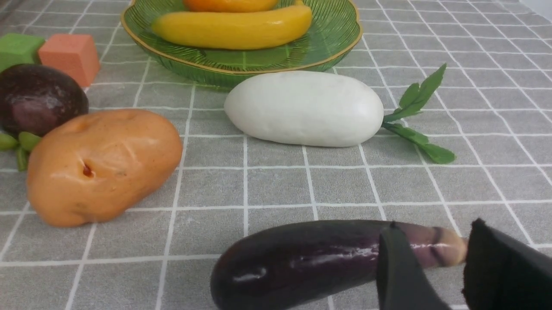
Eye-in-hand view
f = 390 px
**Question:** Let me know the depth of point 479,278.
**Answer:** 4.3 in

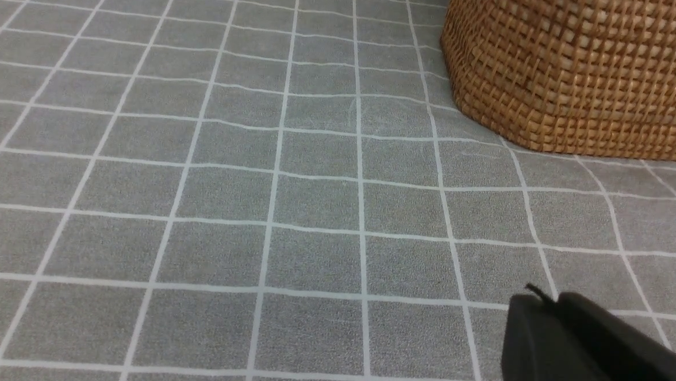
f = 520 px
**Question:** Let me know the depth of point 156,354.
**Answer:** 8.3 in

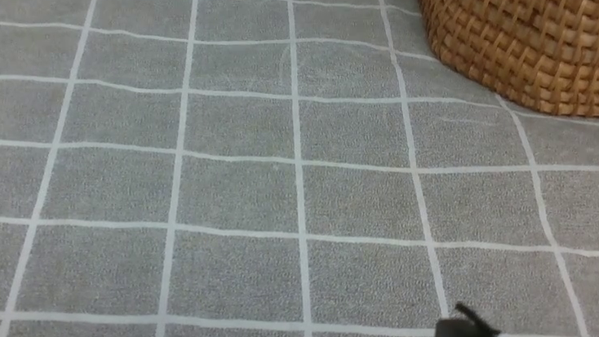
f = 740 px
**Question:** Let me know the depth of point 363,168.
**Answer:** 12.0 in

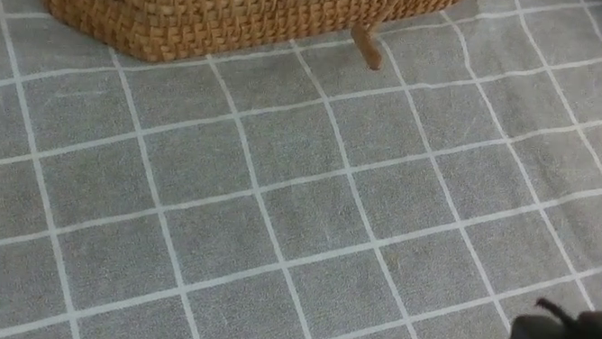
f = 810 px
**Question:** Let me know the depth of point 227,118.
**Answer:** 16.2 in

